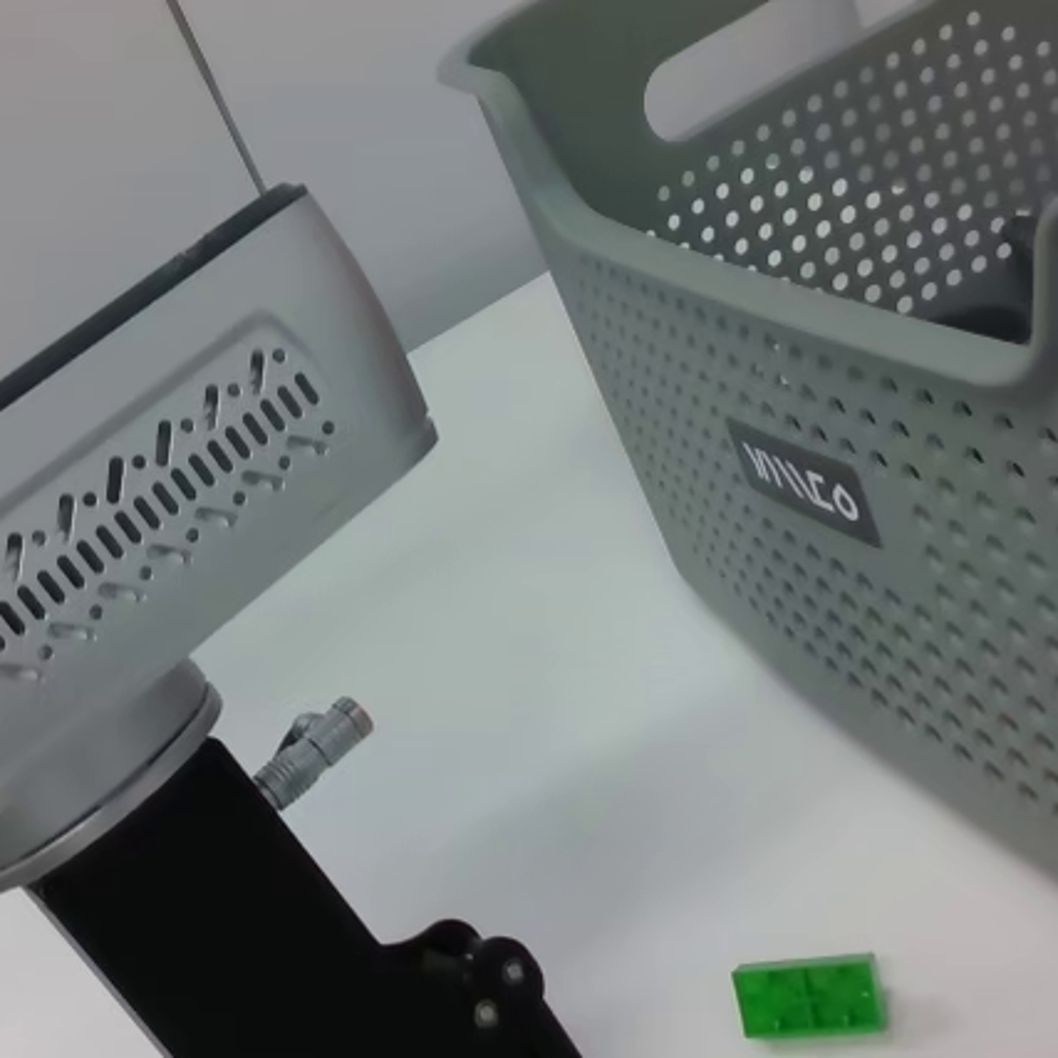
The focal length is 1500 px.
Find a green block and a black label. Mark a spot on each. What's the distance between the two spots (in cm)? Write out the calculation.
Green block: at (823, 997), depth ≈ 35.2 cm
Black label: at (811, 484), depth ≈ 35.0 cm
Difference in the image plane ≈ 12.0 cm
Depth difference = 35.2 - 35.0 = 0.2 cm
Straight-line distance = sqrt(difference in the image plane^2 + depth difference^2) = sqrt(12.0^2 + 0.2^2) = 12.0 cm
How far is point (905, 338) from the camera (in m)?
0.28
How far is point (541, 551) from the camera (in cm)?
58.1
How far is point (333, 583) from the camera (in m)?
0.63
